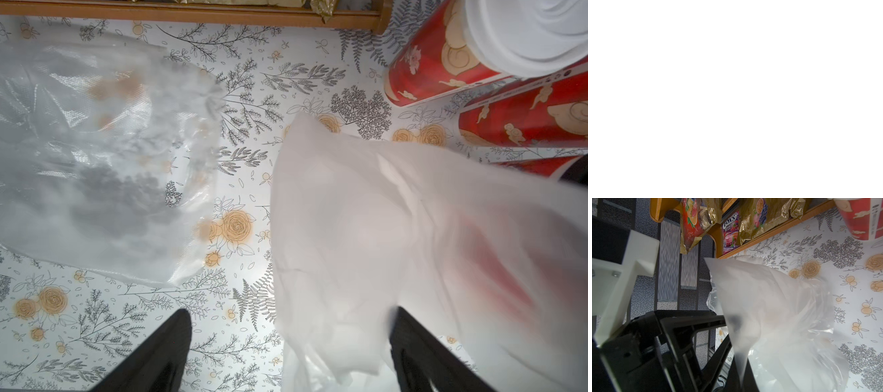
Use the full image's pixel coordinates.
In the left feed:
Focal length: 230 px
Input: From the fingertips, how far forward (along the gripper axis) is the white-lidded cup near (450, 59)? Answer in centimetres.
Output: 13.3
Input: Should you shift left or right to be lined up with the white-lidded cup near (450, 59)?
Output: right
